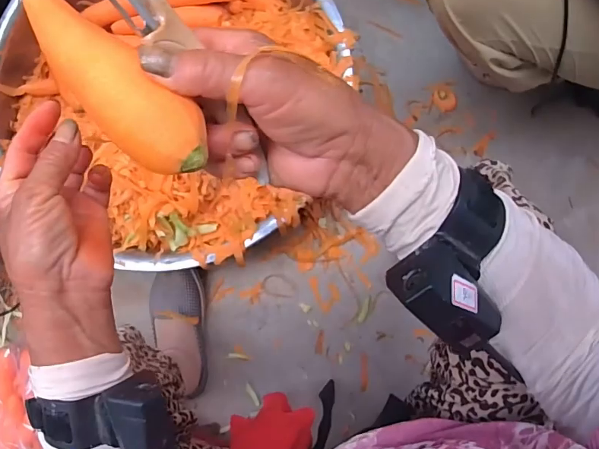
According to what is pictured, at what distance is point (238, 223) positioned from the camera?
1.941 feet

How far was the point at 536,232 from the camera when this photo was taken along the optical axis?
24.9 cm

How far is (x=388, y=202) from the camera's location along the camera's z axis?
0.781ft

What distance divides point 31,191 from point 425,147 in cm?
21.3

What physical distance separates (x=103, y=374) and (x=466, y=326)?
0.673 feet

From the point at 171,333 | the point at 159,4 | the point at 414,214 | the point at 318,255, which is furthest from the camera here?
the point at 318,255

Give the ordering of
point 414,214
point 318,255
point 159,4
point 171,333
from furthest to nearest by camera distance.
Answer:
point 318,255, point 171,333, point 414,214, point 159,4

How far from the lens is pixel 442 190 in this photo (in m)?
0.236

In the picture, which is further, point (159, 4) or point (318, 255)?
point (318, 255)

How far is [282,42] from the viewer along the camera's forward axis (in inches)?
24.70

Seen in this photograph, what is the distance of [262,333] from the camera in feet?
2.429

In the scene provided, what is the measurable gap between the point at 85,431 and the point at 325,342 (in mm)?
536

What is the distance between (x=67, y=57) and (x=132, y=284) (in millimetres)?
594

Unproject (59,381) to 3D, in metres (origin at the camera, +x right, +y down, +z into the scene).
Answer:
(-0.133, 0.092, 0.230)

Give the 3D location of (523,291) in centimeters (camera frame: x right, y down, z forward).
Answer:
(13.3, 3.5, 24.6)

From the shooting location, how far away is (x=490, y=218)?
238 mm

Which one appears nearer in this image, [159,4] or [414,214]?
[159,4]

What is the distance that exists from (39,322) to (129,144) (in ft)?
0.384

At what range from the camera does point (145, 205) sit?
0.567m

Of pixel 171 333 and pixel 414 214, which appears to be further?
pixel 171 333

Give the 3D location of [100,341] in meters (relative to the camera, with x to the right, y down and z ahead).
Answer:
(-0.114, 0.070, 0.250)

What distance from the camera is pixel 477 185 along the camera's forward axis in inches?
9.30

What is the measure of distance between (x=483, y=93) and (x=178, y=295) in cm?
61.4
